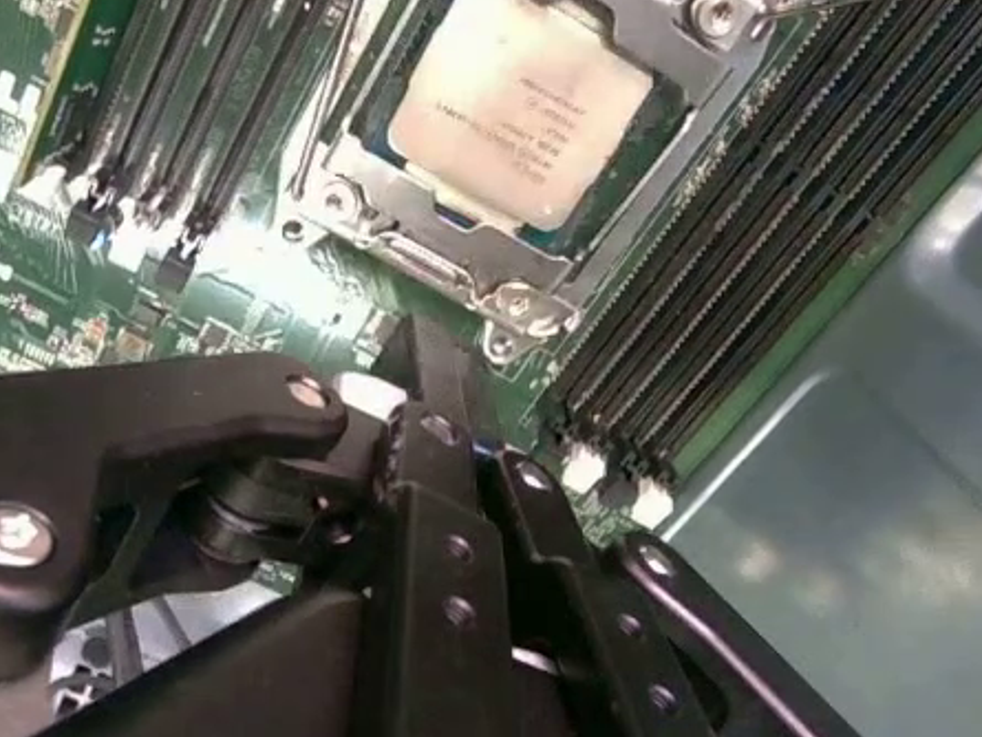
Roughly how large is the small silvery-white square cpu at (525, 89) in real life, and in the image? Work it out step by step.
Physical span ≈ 4.5 cm
Endpoints: (458, 210), (570, 10)
Span in pixels = √((570 - 458)² + (210 - 10)²) = 229 px
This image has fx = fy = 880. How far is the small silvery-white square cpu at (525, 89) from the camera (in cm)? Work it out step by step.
Distance from the camera = focal length × physical span / span in pixels = 880 × 4.5 / 229 = 17.3 cm
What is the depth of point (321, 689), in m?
0.078
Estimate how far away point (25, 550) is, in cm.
7.1
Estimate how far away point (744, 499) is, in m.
0.210
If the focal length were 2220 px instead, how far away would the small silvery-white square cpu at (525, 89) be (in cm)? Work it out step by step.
Distance from the camera = focal length × physical span / span in pixels = 2220 × 4.5 / 229 = 43.6 cm
